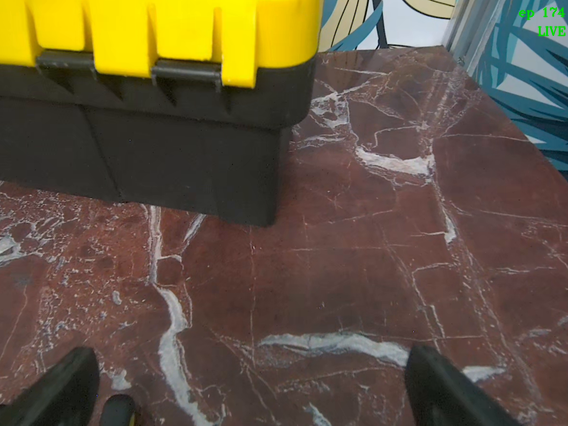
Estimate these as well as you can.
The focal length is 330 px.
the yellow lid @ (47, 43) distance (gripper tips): 14.0cm
